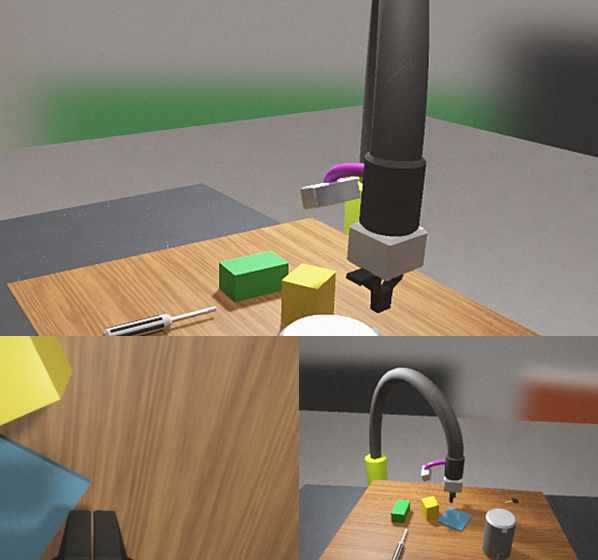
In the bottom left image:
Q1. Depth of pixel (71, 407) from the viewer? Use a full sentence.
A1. Measured from the camera, pixel (71, 407) is 4.5 in away.

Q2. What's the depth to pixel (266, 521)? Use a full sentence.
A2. The distance between the lens and pixel (266, 521) is 6.4 in.

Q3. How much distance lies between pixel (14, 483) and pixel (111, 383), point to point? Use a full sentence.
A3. Going straight from pixel (14, 483) to pixel (111, 383) covers 2.7 in.

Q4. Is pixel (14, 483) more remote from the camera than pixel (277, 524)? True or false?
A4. false

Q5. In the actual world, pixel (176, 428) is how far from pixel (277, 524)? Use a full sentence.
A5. Measured in 3D, the distance from pixel (176, 428) to pixel (277, 524) is 3.2 in.

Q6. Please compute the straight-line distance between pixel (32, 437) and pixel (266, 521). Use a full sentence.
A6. distance from pixel (32, 437) to pixel (266, 521) is roughly 5.2 in

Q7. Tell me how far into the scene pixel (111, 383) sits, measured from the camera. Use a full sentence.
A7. The z-distance from the camera to pixel (111, 383) is 4.5 in.

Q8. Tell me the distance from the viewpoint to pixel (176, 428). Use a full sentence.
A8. Pixel (176, 428) appears at a camera distance of 5.1 in.

